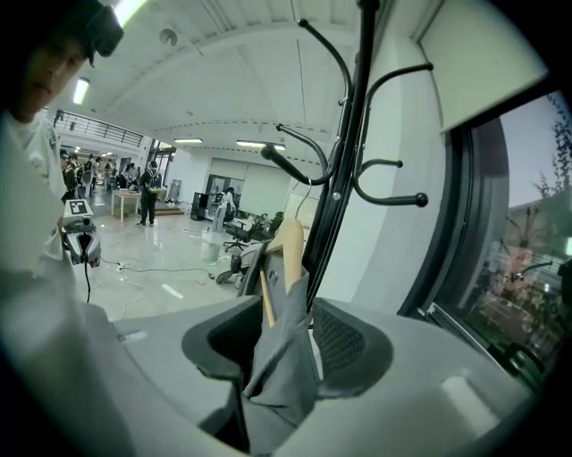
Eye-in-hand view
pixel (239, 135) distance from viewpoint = 3.1 m
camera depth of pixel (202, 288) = 1.6 m
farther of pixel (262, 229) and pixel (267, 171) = pixel (267, 171)
